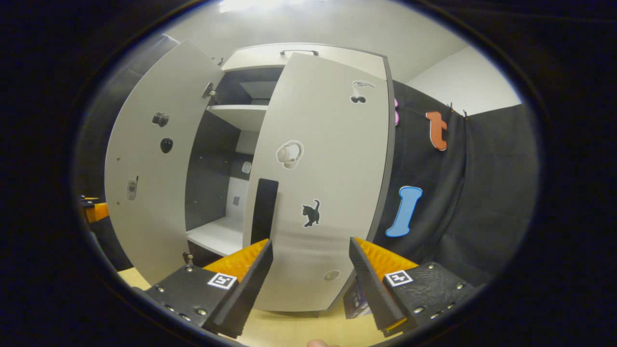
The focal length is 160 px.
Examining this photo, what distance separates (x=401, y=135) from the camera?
0.64m

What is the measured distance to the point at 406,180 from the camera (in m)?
0.65

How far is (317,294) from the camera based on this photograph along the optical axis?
0.950 feet

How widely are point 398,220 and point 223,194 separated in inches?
32.39

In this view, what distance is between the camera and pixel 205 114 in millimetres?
333

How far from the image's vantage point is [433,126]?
0.62 m

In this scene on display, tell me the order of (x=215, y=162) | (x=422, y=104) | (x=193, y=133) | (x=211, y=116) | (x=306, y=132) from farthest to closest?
(x=422, y=104)
(x=215, y=162)
(x=211, y=116)
(x=193, y=133)
(x=306, y=132)

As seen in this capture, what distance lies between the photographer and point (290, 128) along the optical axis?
26.4 cm

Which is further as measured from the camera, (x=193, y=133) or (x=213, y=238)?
(x=213, y=238)

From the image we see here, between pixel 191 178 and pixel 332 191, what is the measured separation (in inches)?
14.97

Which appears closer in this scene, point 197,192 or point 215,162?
point 197,192

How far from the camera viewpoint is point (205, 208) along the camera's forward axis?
431 millimetres

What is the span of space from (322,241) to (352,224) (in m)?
0.07

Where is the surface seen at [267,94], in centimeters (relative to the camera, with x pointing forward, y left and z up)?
(51.4, 16.3, 37.2)

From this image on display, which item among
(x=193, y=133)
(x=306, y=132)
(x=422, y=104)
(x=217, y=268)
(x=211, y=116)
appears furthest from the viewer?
(x=422, y=104)

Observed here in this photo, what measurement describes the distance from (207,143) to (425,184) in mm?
971

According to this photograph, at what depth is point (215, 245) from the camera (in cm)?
34.2

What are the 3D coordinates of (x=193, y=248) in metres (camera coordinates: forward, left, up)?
(0.334, 0.360, -0.254)

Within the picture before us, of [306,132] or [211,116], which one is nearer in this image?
[306,132]

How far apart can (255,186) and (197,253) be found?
38.8 centimetres

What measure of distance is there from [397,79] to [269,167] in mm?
2550

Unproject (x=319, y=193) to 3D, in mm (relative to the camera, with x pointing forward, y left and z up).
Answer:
(275, -19, -32)

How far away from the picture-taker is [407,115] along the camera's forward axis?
63.7cm
